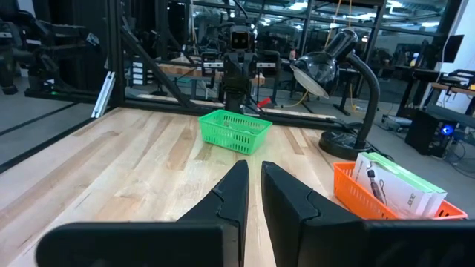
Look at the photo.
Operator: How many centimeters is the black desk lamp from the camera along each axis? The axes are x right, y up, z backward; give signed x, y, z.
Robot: 18.8, 15.4, -56.9
